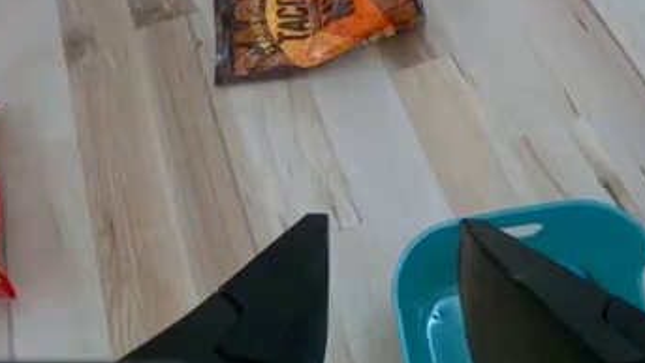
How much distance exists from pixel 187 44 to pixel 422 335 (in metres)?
0.21

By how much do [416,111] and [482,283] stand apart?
250mm

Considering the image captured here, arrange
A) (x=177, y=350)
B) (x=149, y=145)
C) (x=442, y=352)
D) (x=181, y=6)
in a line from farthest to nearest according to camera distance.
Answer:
(x=181, y=6), (x=149, y=145), (x=442, y=352), (x=177, y=350)

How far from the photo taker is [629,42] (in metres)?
0.34

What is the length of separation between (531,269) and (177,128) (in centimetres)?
28.1

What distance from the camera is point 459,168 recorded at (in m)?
0.32

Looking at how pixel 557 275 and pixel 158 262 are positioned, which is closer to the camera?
pixel 557 275

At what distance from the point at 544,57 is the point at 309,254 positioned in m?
0.29

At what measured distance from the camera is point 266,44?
13.91 inches

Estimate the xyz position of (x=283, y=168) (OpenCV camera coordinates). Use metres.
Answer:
(-0.021, -0.007, 0.324)

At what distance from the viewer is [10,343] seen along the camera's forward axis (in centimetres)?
29.8

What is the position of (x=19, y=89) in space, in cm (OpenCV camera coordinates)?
(-17.6, -5.4, 35.7)

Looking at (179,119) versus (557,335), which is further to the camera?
(179,119)

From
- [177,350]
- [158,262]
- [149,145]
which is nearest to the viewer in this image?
[177,350]

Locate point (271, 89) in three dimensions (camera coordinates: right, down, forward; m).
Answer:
(-0.028, -0.052, 0.344)

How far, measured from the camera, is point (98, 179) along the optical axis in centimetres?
33.0

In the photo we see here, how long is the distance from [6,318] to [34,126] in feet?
0.35

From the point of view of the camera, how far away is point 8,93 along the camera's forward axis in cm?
35.6

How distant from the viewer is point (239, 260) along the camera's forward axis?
12.06 inches

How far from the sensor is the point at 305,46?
0.35 meters

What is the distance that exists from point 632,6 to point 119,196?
0.31 m

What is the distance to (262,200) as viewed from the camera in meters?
0.32

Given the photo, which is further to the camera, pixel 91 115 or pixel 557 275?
pixel 91 115
